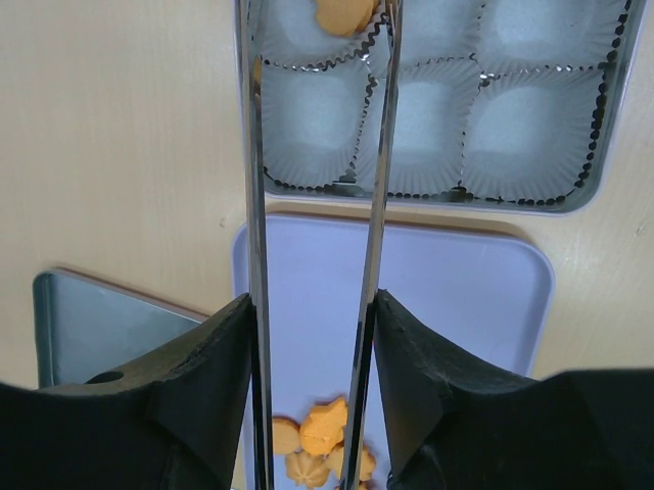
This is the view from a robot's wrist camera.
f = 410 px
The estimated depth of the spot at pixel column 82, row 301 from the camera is 14 inches.
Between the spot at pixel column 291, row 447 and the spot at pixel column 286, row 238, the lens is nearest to the spot at pixel column 286, row 238.
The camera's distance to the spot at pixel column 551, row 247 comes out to 10 inches.
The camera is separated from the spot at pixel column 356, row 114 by 9 inches.
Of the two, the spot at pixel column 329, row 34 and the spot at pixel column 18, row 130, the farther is the spot at pixel column 18, row 130.
